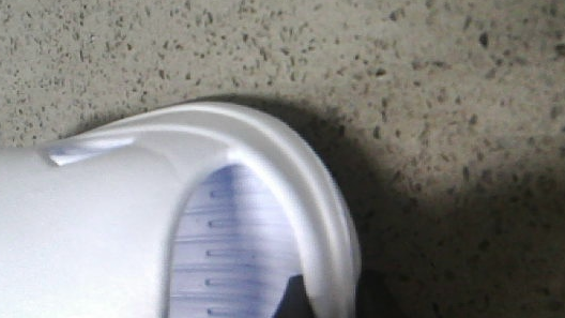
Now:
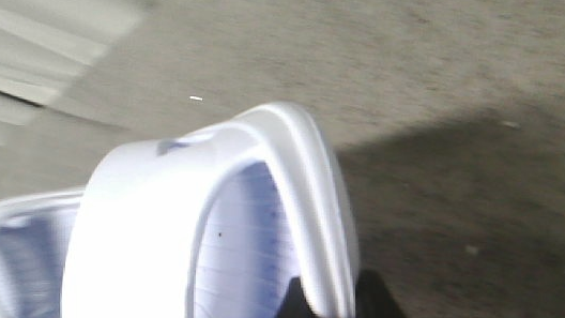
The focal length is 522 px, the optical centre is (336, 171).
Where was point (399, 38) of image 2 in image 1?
out of view
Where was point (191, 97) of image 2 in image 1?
out of view
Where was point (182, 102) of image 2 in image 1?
out of view
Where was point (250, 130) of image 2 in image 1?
moved
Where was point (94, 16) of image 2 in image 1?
out of view
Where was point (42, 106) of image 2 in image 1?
out of view
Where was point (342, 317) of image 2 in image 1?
moved
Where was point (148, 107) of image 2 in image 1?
out of view
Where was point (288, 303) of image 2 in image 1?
on the gripper
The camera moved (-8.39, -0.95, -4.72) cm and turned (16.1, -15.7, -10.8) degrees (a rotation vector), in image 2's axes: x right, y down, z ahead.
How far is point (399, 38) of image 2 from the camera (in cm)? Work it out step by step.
Same point in image 1: out of view, so can't triangulate
Estimated depth ≈ 32.1 cm
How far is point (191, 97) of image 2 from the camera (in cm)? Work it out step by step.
Same point in image 1: out of view, so can't triangulate
Estimated depth ≈ 51.3 cm
